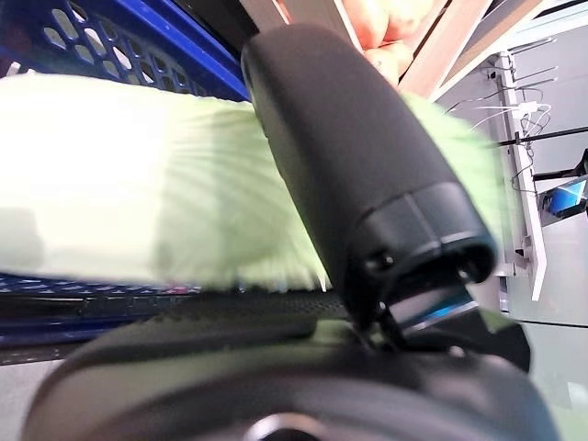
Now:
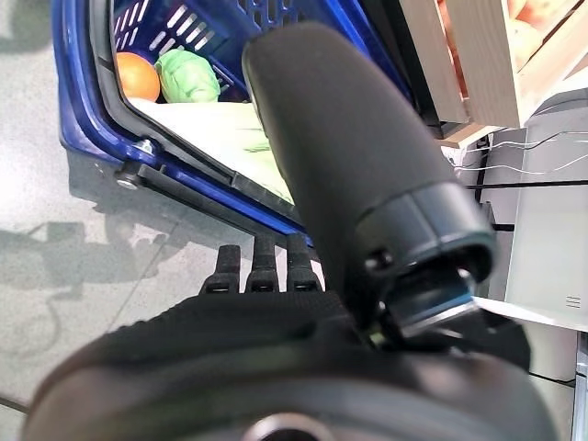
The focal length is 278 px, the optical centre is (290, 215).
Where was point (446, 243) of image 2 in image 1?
on the gripper
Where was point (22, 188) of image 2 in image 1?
out of view
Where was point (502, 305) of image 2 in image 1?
hidden
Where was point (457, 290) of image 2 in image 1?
on the gripper
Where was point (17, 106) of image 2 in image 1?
out of view
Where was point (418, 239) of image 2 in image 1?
on the gripper
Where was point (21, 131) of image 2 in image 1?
out of view
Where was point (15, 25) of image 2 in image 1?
out of view
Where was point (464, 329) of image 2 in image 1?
on the gripper
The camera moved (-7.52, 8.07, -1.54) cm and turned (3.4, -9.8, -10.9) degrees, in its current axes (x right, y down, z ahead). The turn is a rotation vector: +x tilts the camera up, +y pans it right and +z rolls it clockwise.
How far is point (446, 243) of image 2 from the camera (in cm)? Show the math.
In image 1: it moves with the camera, so can't triangulate
Depth ~ 5.1 cm
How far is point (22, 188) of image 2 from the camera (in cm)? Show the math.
In image 1: out of view, so can't triangulate
Depth ~ 36.4 cm
